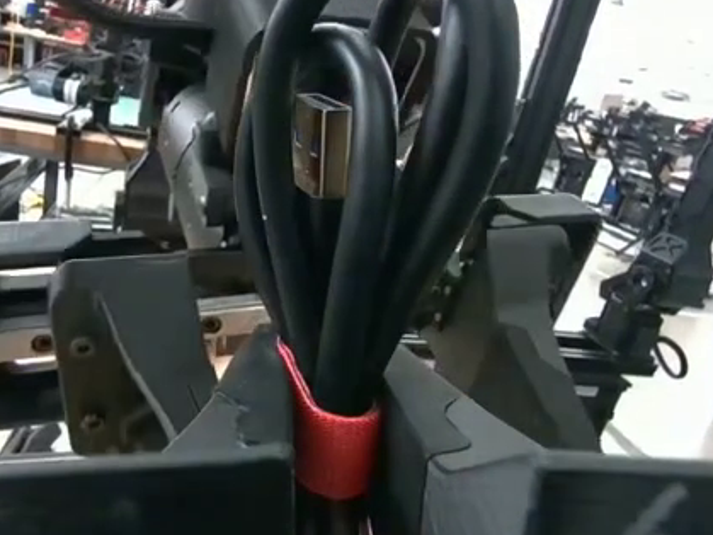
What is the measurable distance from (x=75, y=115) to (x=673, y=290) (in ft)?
4.706

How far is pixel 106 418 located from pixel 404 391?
9.3 cm

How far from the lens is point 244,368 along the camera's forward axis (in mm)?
83

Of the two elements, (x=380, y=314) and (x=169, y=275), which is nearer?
(x=380, y=314)

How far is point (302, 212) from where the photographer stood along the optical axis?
92 millimetres

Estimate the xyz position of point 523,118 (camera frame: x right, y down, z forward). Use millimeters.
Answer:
(165, -150, 575)

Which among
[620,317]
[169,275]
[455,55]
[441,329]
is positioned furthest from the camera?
[620,317]

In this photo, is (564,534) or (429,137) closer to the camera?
(564,534)

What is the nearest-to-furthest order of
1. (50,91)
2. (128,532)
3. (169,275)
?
(128,532), (169,275), (50,91)

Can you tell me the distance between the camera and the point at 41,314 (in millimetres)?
149

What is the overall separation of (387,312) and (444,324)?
0.105 m

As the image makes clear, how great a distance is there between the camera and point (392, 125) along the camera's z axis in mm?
84

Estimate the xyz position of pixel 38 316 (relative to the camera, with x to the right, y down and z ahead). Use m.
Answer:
(-0.091, 0.014, 0.148)

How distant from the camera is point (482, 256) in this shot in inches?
7.00

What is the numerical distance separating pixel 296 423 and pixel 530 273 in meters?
0.119

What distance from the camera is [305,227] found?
3.61 inches

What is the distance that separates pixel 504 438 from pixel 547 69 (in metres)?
0.564

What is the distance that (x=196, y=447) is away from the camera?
0.061 m

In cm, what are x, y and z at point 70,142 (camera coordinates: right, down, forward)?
(-75.6, -33.2, 136.8)

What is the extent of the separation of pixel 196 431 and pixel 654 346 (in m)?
0.807

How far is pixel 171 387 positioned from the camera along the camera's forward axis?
0.125m

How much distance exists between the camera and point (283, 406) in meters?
0.073

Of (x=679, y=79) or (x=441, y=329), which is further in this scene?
(x=679, y=79)
